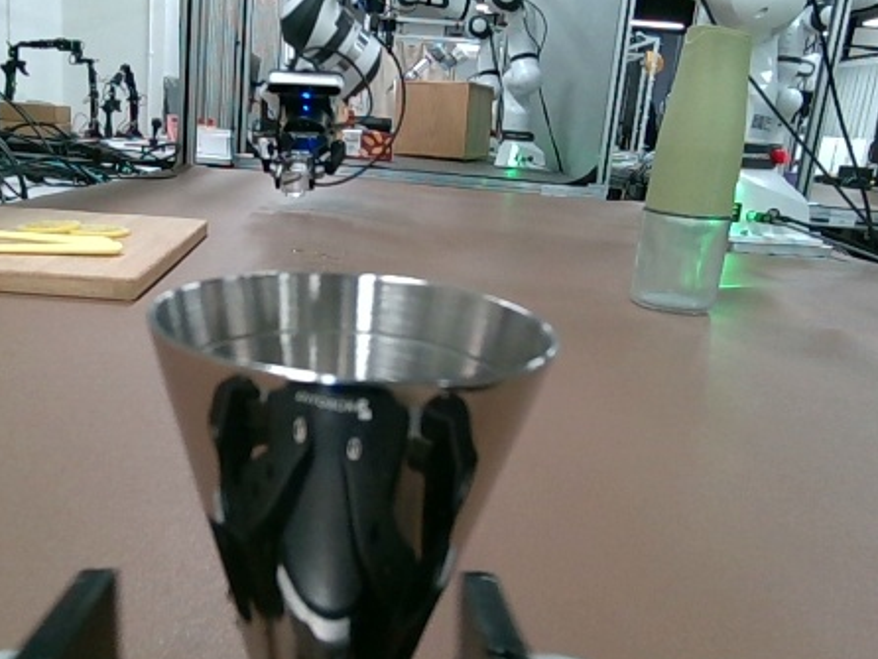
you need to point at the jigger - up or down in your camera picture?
Up
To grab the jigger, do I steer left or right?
Right
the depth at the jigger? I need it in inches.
About 2.7 inches
